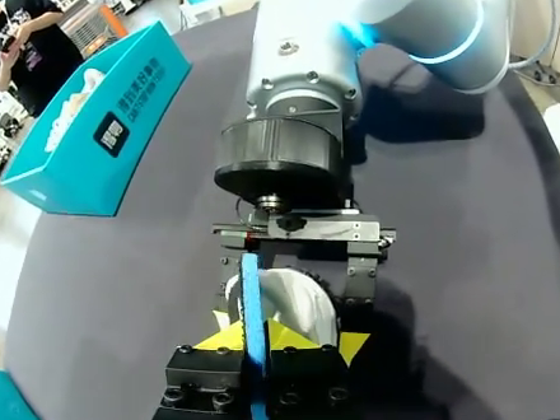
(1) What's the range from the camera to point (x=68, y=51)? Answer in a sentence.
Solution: From where the picture was taken, point (x=68, y=51) is about 82.4 cm away.
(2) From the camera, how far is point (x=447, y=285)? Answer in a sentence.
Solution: The distance from the camera to point (x=447, y=285) is 19.9 cm.
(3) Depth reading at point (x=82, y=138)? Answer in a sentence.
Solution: From where the picture was taken, point (x=82, y=138) is about 28.4 cm away.
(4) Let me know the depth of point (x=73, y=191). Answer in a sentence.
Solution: The picture puts point (x=73, y=191) at a depth of 29.1 cm.
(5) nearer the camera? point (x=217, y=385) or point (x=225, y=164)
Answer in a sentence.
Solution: Between point (x=217, y=385) and point (x=225, y=164), the one that comes first in depth is point (x=217, y=385).
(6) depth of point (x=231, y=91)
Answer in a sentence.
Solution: Along the camera's viewing axis, point (x=231, y=91) is 41.4 cm out.
